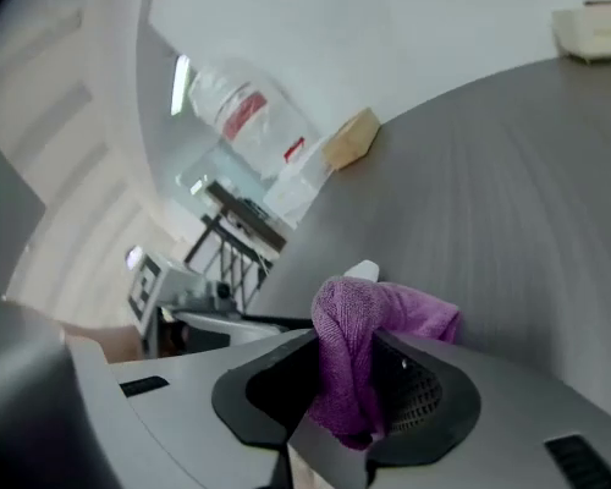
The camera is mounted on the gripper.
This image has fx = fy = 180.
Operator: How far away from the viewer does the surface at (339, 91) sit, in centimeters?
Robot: 52.3 cm
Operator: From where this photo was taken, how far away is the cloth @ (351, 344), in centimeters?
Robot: 9.3 cm
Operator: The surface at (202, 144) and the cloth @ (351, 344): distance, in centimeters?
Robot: 489.7 cm
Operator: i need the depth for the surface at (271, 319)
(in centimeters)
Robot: 18.6 cm
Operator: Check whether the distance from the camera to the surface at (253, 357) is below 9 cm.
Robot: yep
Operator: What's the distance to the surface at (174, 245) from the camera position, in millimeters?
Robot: 3839 mm
